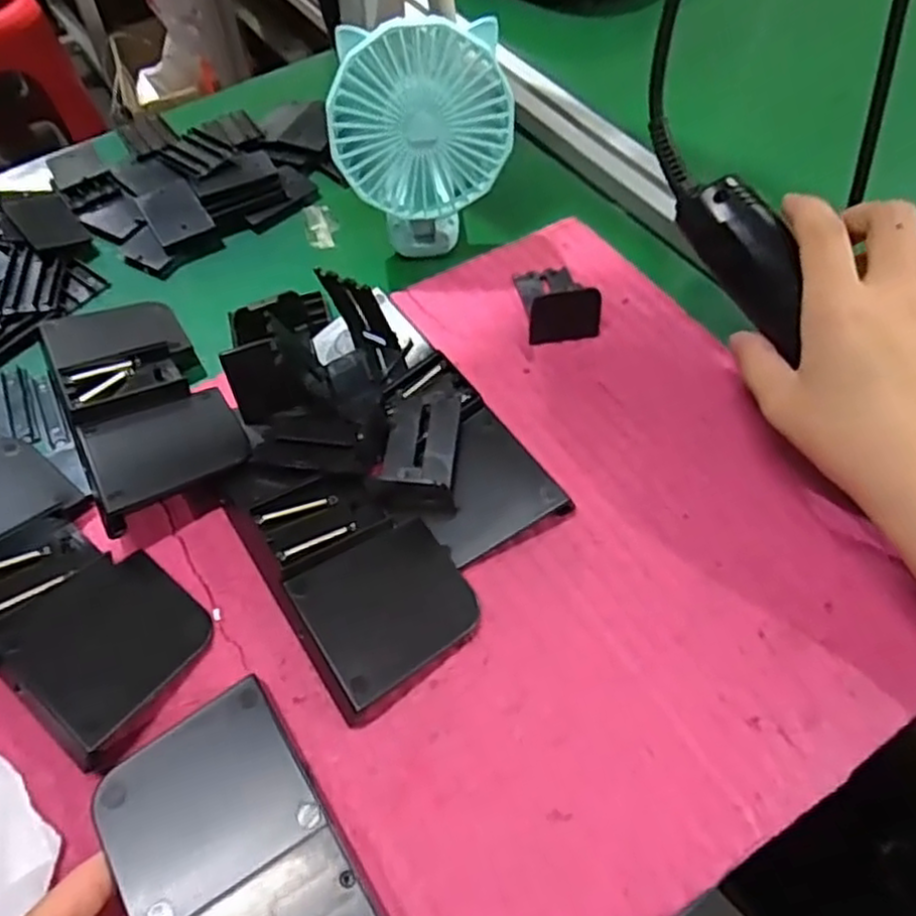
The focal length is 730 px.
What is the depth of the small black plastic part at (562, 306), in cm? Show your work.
Opposite edges: (519, 297), (602, 297)
Physical span ≈ 4.7 cm
Span in the image = 602 - 519 = 83 px
Distance = focal length * physical span / span in the image = 730 * 4.7 / 83 = 41.3 cm
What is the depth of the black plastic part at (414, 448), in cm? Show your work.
Opposite edges: (419, 393), (419, 511)
Physical span ≈ 5.7 cm
Span in the image = 511 - 393 = 118 px
Distance = focal length * physical span / span in the image = 730 * 5.7 / 118 = 35.3 cm
